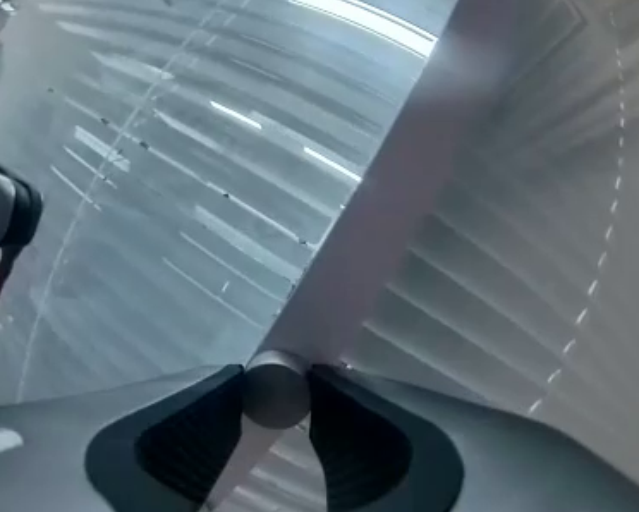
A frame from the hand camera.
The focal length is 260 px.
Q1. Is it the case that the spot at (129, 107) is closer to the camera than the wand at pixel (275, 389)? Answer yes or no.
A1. no

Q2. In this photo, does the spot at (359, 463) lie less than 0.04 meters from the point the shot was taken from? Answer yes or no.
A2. no

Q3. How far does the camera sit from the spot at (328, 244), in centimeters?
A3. 11.7

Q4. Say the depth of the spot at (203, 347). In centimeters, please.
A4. 15.0

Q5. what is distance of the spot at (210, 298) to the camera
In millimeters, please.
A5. 149

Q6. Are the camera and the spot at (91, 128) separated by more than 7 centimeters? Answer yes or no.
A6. yes

